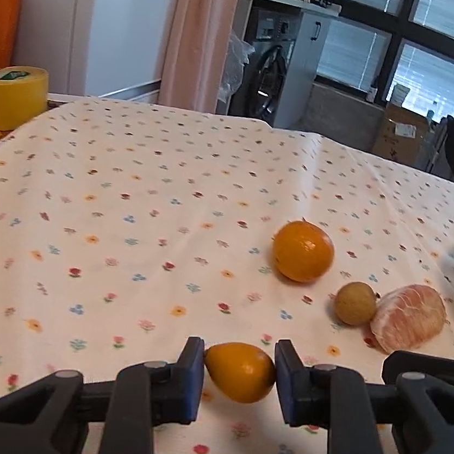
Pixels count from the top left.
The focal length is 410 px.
narrower than 8 centimetres, the small orange at x=301, y=246? yes
Estimate the true distance between the flowered cloth at x=114, y=231 and the small orange at x=301, y=246. In cm, please. Answer in a sentence. Taking depth into account, the flowered cloth at x=114, y=231 and the small orange at x=301, y=246 are 11.8 centimetres apart.
Give me the depth of the flowered cloth at x=114, y=231. In cm, please. Answer in a sentence. The photo places the flowered cloth at x=114, y=231 at a depth of 25.1 centimetres.
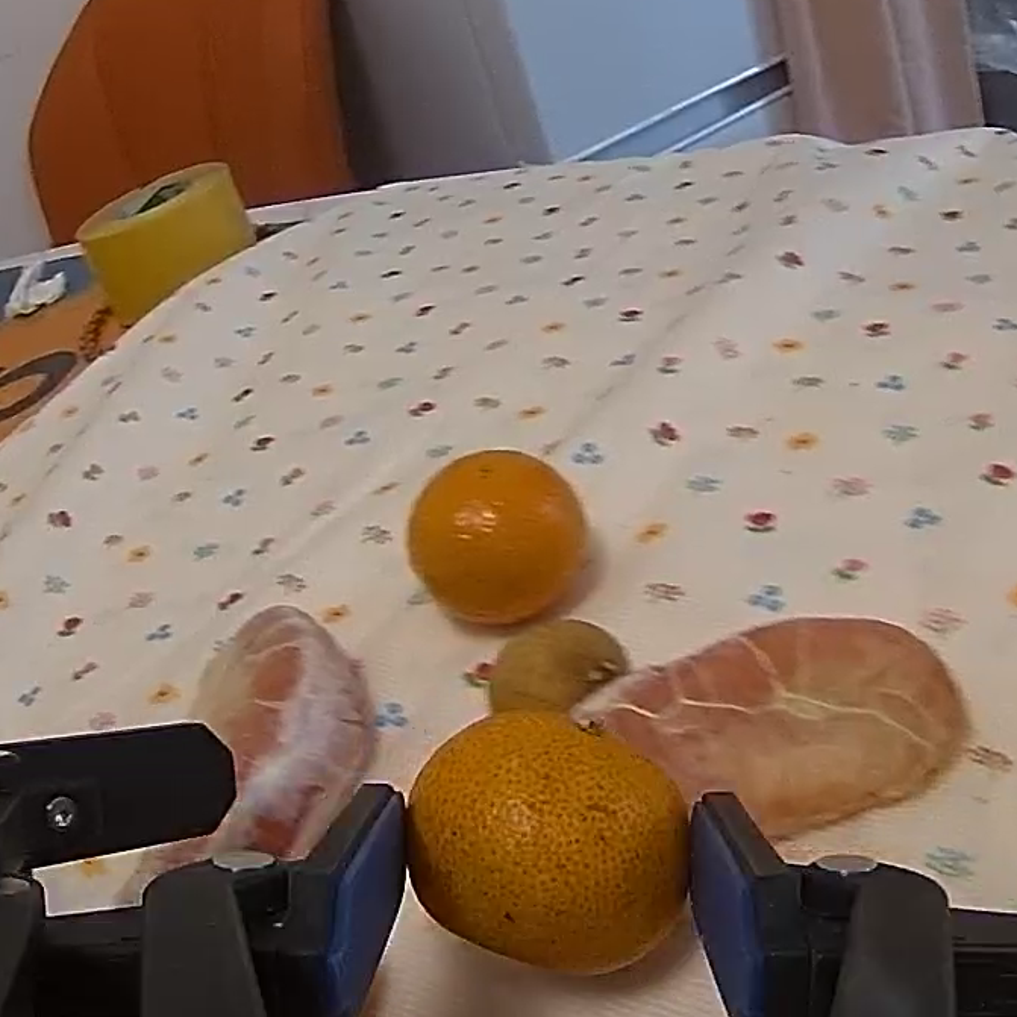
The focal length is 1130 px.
narrower than 9.2 centimetres, the large orange mandarin at x=491, y=535? yes
Estimate the true distance between the peeled pink pomelo segment at x=820, y=720 and the small orange citrus at x=541, y=837. In cm, please. Answer in a sentence. Taking depth into account, the peeled pink pomelo segment at x=820, y=720 and the small orange citrus at x=541, y=837 are 7.5 centimetres apart.
Give me the depth of the large orange mandarin at x=491, y=535. In cm, please. Answer in a sentence. The photo places the large orange mandarin at x=491, y=535 at a depth of 23.7 centimetres.
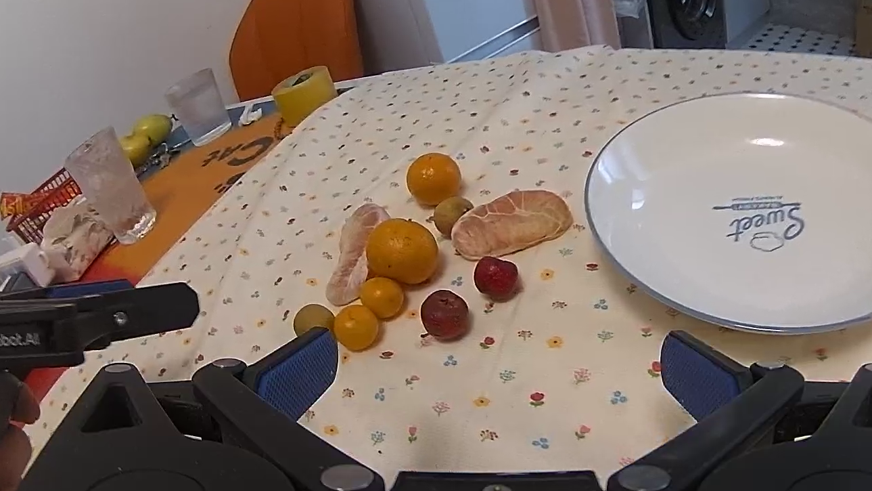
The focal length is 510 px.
Estimate the true distance between the tape roll at x=307, y=89 and the green-yellow fruit at x=157, y=126. In cm, please. Answer in a sentence. Taking depth into account, the tape roll at x=307, y=89 and the green-yellow fruit at x=157, y=126 are 40.8 centimetres apart.
Give me the depth of the green-yellow fruit at x=157, y=126. In cm, please. Answer in a sentence. The photo places the green-yellow fruit at x=157, y=126 at a depth of 74.4 centimetres.
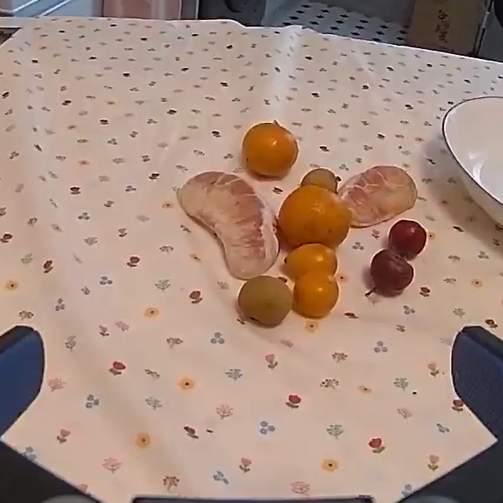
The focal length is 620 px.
Estimate the true distance between the medium orange at x=314, y=216 and the red fruit at x=406, y=234. In cm, please. Answer in a sentence. Taking depth into account, the medium orange at x=314, y=216 and the red fruit at x=406, y=234 are 6.3 centimetres apart.
Give me the depth of the red fruit at x=406, y=234. In cm, please. Answer in a sentence. The photo places the red fruit at x=406, y=234 at a depth of 37.6 centimetres.
